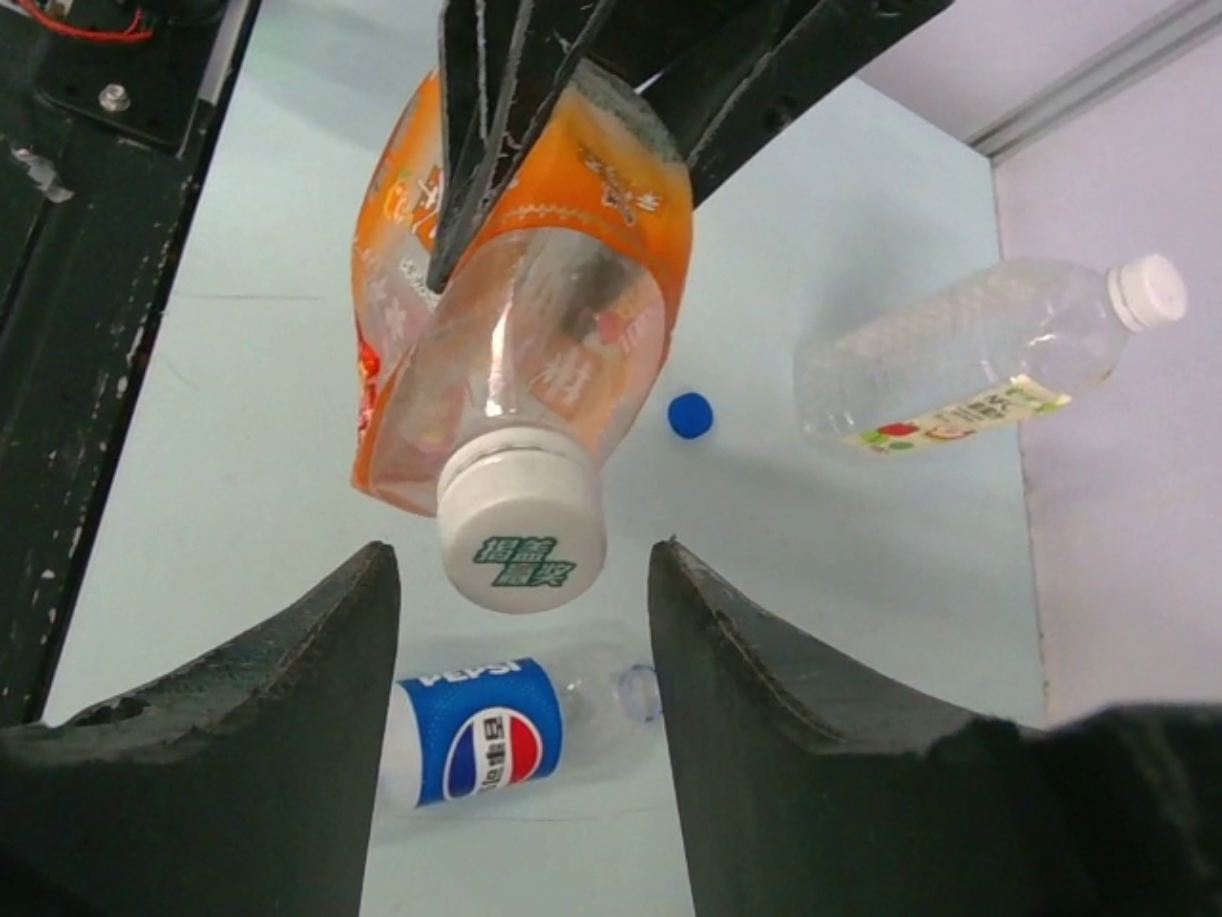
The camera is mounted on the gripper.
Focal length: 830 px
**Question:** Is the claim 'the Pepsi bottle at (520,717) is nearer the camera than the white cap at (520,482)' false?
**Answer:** yes

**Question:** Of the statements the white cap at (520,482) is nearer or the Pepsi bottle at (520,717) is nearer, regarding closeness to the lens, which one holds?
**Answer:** the white cap is nearer

